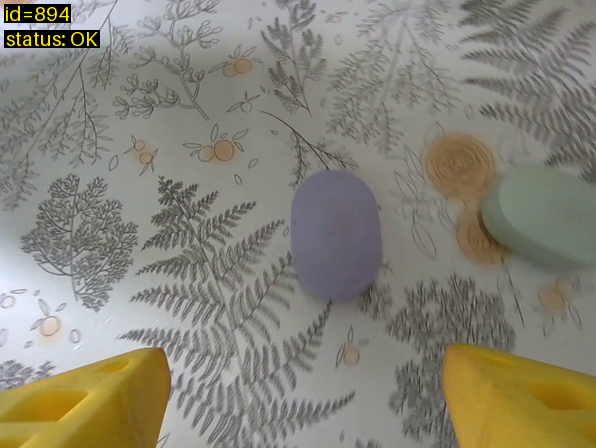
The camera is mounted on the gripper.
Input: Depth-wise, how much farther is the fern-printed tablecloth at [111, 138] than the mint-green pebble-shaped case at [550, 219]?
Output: 0.044 metres
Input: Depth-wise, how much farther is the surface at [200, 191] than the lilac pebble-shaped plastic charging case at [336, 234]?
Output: 0.035 metres
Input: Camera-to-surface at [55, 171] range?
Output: 0.202 metres
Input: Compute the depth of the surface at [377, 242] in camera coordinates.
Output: 0.162 metres
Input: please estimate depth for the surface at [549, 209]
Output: 0.166 metres
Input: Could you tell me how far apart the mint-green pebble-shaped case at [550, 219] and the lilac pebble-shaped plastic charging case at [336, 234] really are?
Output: 0.098 metres
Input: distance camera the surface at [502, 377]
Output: 0.071 metres
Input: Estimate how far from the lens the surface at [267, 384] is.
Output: 0.168 metres
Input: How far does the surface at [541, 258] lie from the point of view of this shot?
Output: 0.171 metres
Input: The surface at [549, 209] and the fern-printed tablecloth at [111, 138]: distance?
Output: 0.228 metres
